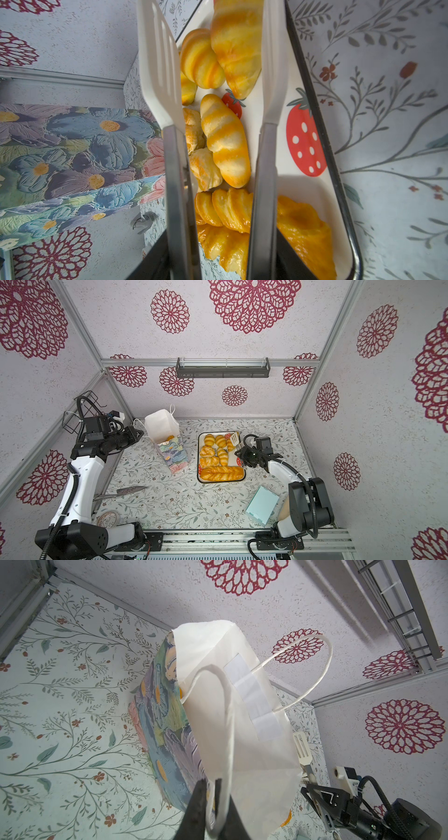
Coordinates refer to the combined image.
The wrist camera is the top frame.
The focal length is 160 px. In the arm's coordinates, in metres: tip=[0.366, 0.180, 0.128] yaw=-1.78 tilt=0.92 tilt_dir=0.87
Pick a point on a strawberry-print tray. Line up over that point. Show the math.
Strawberry-print tray: pixel (294, 189)
Going straight down, the gripper lands at: (297, 181)
Gap right in the picture ≈ -0.003 m
Gap up in the picture ≈ -0.009 m
Picture right, in the arm's axes = (cos(yaw), sin(yaw)) = (cos(-1.78), sin(-1.78)) = (-0.208, -0.978)
Picture up, in the arm's axes = (-sin(yaw), cos(yaw)) = (0.978, -0.208)
Move = gap right * picture right + gap up * picture up = -0.003 * (-0.208, -0.978) + (-0.009) * (0.978, -0.208) = (-0.008, 0.005) m
Target = tip + move = (0.366, 0.180) + (-0.008, 0.005) = (0.358, 0.185) m
Length of the move = sqrt((-0.008)^2 + 0.005^2) = 0.009 m
Lined up already (within 0.02 m)? 0.009 < 0.02, so yes
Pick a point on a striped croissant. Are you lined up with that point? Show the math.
Striped croissant: pixel (225, 140)
Going straight down, the gripper lands at: (297, 181)
Gap right in the picture ≈ -0.075 m
Gap up in the picture ≈ 0.037 m
Picture right, in the arm's axes = (cos(yaw), sin(yaw)) = (cos(-1.78), sin(-1.78)) = (-0.208, -0.978)
Picture up, in the arm's axes = (-sin(yaw), cos(yaw)) = (0.978, -0.208)
Move = gap right * picture right + gap up * picture up = -0.075 * (-0.208, -0.978) + 0.037 * (0.978, -0.208) = (0.052, 0.066) m
Target = tip + move = (0.366, 0.180) + (0.052, 0.066) = (0.418, 0.246) m
Length of the move = sqrt(0.052^2 + 0.066^2) = 0.084 m
Lined up (within 0.02 m)? 0.084 >= 0.02, so no
